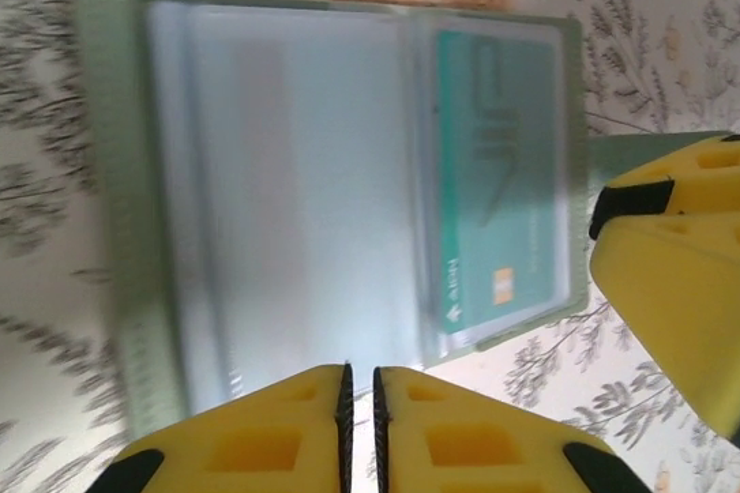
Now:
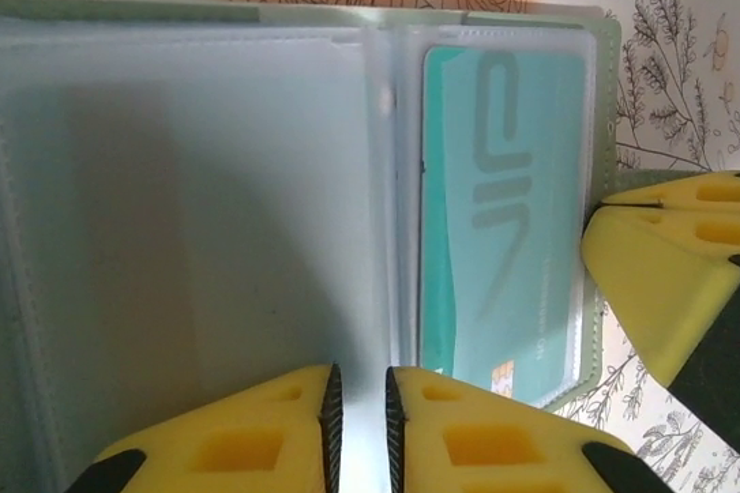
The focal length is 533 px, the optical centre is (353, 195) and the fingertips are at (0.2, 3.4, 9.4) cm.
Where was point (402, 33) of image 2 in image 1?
[420, 21]
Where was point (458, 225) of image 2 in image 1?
[462, 156]
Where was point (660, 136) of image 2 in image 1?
[624, 110]
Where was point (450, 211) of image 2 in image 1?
[456, 145]
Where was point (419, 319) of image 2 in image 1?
[437, 232]
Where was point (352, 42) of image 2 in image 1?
[389, 25]
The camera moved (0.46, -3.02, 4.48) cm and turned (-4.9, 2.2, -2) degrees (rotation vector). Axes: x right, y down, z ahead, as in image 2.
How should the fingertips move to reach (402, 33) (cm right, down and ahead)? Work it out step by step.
Same point in image 1: (420, 21)
Lens distortion: small
Corrected for the turn = (420, 21) rotated by (4.9, -2.2, 2) degrees = (408, -28)
Parallax in y = -28 - 33 = -61 px
Pixels from centre = -28 - 195 = -223 px
Depth = (focal length × move down - pixels from centre × move ahead) / parallax = (533 × (-3.02) - (-223) × 4.48) / (-61) = (-1609.66 - (-999.04)) / (-61) = -610.62 / (-61) = 10.0 cm
Right of the camera = (x - centre x) × depth / focal length = (402 - 353) × 10.0 / 533 = 0.9 cm
Down from the camera = (y - centre y) × depth / focal length = (33 - 195) × 10.0 / 533 = -3.0 cm
Offset = (right, down, depth) - fingertips = (0.9, -3.0, 10.0) - (0.2, 3.4, 9.4) = (0.7, -6.4, 0.6) cm
Between the fingers? no
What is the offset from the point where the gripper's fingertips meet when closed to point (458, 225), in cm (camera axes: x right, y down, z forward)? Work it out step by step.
Same point in image 1: (462, 156)
Lens distortion: small
Corrected for the turn = (462, 156) rotated by (4.9, -2.2, 2) degrees = (444, 114)
Parallax in y = 114 - 225 = -111 px
Pixels from centre = 114 - 195 = -81 px
Depth = (focal length × move down - pixels from centre × move ahead) / parallax = (533 × (-3.02) - (-81) × 4.48) / (-111) = (-1609.66 - (-362.88)) / (-111) = -1246.78 / (-111) = 11.2 cm
Right of the camera = (x - centre x) × depth / focal length = (458 - 353) × 11.2 / 533 = 2.2 cm
Down from the camera = (y - centre y) × depth / focal length = (225 - 195) × 11.2 / 533 = 0.6 cm
Offset = (right, down, depth) - fingertips = (2.2, 0.6, 11.2) - (0.2, 3.4, 9.4) = (2.0, -2.8, 1.8) cm
Between the fingers? no
